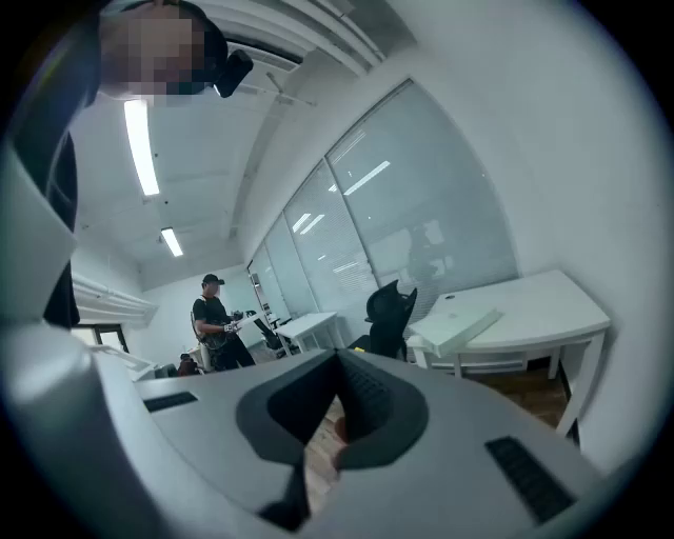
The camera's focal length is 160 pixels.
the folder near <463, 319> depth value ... 52 centimetres
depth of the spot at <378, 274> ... 138 centimetres
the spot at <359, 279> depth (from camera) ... 153 centimetres
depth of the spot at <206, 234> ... 355 centimetres
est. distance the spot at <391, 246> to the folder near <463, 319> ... 82 centimetres
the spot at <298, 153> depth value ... 168 centimetres
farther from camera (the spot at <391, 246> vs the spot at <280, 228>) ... the spot at <280, 228>
